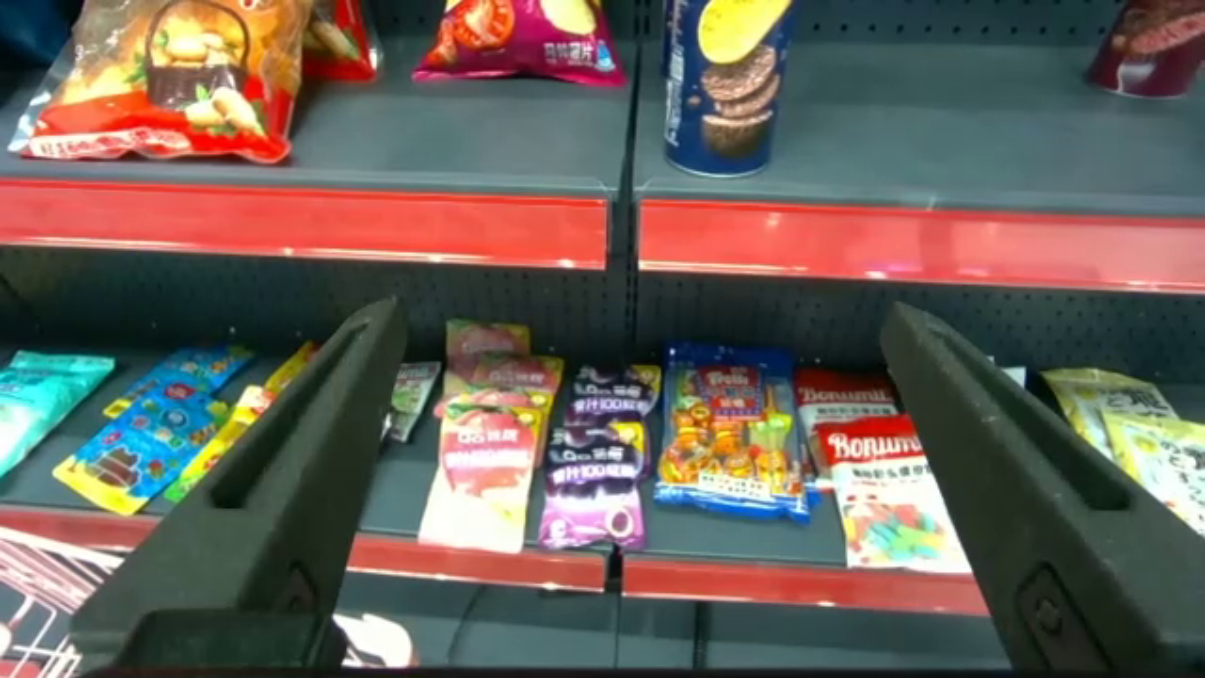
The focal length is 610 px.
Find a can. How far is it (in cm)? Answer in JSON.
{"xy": [729, 38], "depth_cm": 31.1}
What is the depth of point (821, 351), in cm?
81.3
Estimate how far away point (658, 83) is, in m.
0.473
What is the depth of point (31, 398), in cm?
74.0
